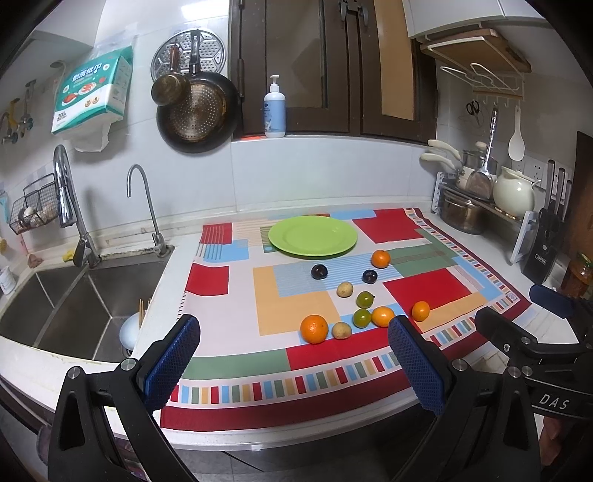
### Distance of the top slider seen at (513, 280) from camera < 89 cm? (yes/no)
The camera can't see the top slider from here.

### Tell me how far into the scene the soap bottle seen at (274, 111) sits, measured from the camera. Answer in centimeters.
Depth: 52.8 cm.

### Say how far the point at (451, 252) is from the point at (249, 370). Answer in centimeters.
That's roughly 55.8 cm.

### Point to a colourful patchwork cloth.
(289, 304)

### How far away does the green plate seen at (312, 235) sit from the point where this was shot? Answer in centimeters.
It's roughly 58.2 cm from the lens.

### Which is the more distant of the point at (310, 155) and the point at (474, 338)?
The point at (310, 155) is further away.

